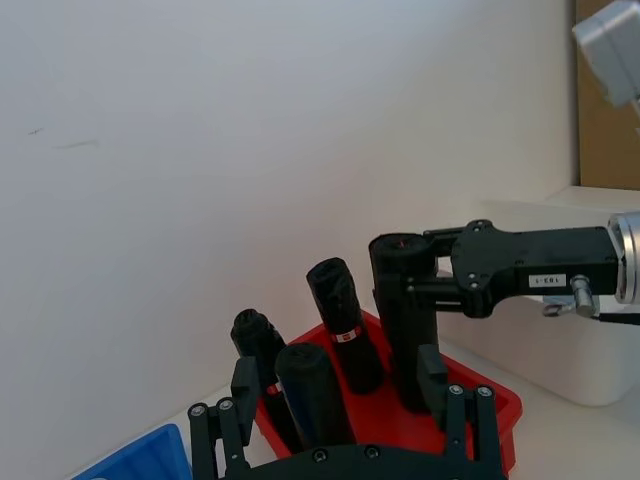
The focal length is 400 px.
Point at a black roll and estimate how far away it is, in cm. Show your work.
Position in the image: (305, 370)
Edge pixels: (289, 406), (339, 388)
Apparent size = sqrt((339 - 289)**2 + (406 - 388)**2) = 53 px
Real size ~ 3.7 cm
Distance = focal length * real size / apparent size = 400 * 3.7 / 53 = 27.9 cm
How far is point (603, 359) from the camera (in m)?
0.323
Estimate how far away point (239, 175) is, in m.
0.498
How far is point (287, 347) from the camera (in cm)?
28.8
